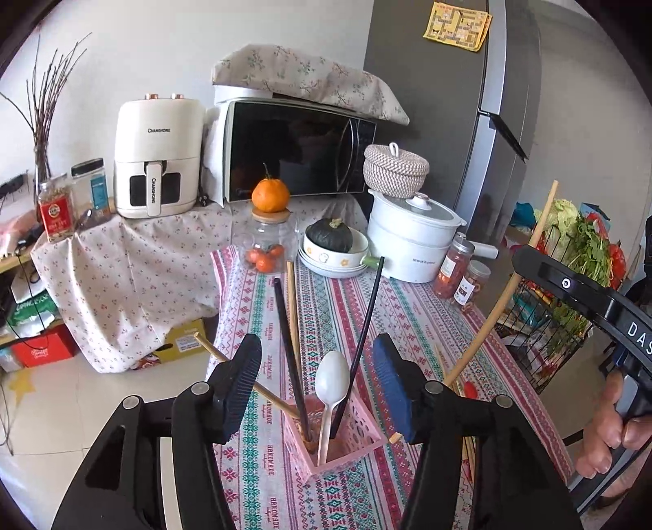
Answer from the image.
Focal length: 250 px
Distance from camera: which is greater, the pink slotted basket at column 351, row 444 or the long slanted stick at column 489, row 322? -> The pink slotted basket.
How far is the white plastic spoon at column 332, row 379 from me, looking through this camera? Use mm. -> 217 mm.
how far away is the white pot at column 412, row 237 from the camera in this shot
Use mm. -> 523 mm.
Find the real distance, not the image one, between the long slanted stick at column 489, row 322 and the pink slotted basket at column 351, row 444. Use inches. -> 8.4 in.
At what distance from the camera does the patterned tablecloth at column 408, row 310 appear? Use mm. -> 517 mm.
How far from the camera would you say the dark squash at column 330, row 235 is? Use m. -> 0.538 m.
